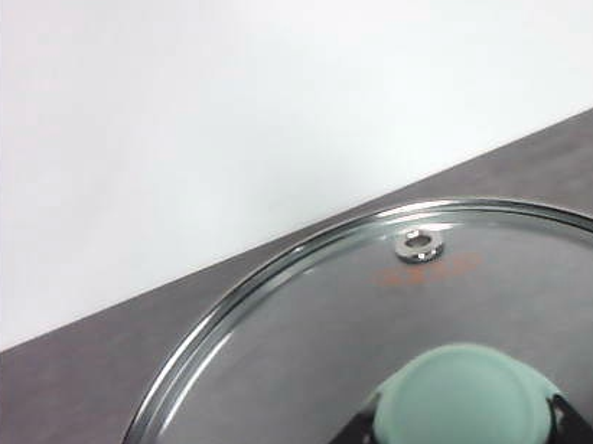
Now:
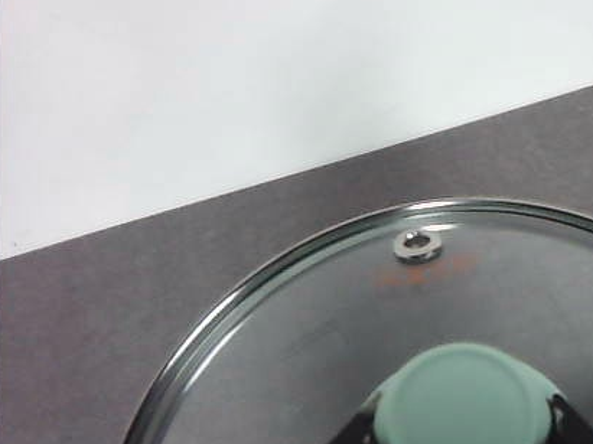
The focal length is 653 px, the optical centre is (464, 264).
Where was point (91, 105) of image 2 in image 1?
out of view
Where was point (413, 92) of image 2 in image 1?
[308, 180]
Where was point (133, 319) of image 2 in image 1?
[38, 438]
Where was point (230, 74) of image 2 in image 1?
[114, 185]
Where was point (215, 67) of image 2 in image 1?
[98, 180]
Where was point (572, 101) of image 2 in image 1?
[468, 170]
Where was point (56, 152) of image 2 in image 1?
out of view
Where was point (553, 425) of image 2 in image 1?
on the gripper
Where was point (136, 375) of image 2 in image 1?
out of view
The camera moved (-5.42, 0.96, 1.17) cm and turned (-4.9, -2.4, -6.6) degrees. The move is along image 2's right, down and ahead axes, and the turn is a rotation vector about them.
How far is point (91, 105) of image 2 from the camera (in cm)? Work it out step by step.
Match in image 1: out of view, so can't triangulate
Depth ≈ 43.2 cm
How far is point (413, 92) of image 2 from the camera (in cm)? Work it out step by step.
Match in image 1: (308, 180)
Lens distortion: small
With the camera's turn undone = (308, 180) rotated by (4.9, 2.4, 6.6) degrees = (348, 108)
Shift in x = 348 − 413 = -65 px
Pixels from centre = 348 − 464 = -116 px
Depth = (focal length × move right − pixels from centre × move ahead) ÷ shift = (653 × (-5.42) − (-116) × 1.17) ÷ (-65) = (-3539.26 − (-135.72)) ÷ (-65) = -3403.54 ÷ (-65) = 52.4 cm
